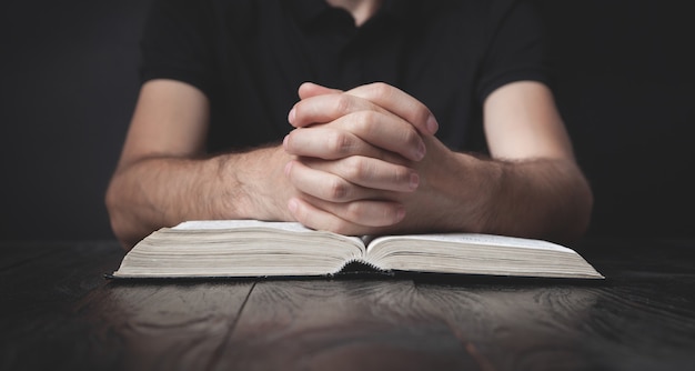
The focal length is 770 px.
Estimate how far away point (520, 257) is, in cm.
47.6
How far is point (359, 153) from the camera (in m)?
0.50
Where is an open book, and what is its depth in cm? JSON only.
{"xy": [336, 253], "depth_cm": 47.0}
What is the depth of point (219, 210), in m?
0.61
